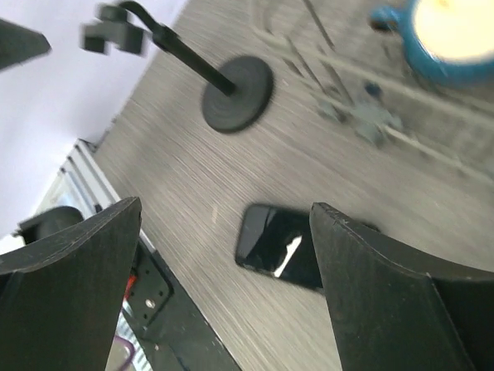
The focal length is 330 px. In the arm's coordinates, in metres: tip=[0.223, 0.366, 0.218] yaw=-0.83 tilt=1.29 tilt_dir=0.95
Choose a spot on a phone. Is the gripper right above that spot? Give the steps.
Phone: pixel (275, 244)
Spot straight below the gripper: (354, 252)
Error right in the picture ≈ -0.078 m
Error up in the picture ≈ 0.013 m
Picture right, in the arm's axes = (cos(yaw), sin(yaw)) = (cos(-0.83), sin(-0.83)) = (0.675, -0.738)
Picture up, in the arm's axes = (-sin(yaw), cos(yaw)) = (0.738, 0.675)
Move = error right × picture right + error up × picture up = -0.078 × (0.675, -0.738) + 0.013 × (0.738, 0.675) = (-0.043, 0.066) m
New position = tip + move = (0.223, 0.366) + (-0.043, 0.066) = (0.180, 0.432) m
Distance to move = √((-0.043)² + 0.066²) = 0.079 m
Lined up (within 0.02 m)? 0.079 ≥ 0.02, so no
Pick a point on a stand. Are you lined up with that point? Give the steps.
Stand: pixel (239, 90)
Spot straight below the gripper: (354, 252)
Error right in the picture ≈ -0.115 m
Error up in the picture ≈ 0.211 m
Picture right, in the arm's axes = (cos(yaw), sin(yaw)) = (cos(-0.83), sin(-0.83)) = (0.675, -0.738)
Picture up, in the arm's axes = (-sin(yaw), cos(yaw)) = (0.738, 0.675)
Move = error right × picture right + error up × picture up = -0.115 × (0.675, -0.738) + 0.211 × (0.738, 0.675) = (0.078, 0.227) m
New position = tip + move = (0.223, 0.366) + (0.078, 0.227) = (0.301, 0.593) m
Distance to move = √(0.078² + 0.227²) = 0.240 m
Lined up (within 0.02 m)? 0.240 ≥ 0.02, so no
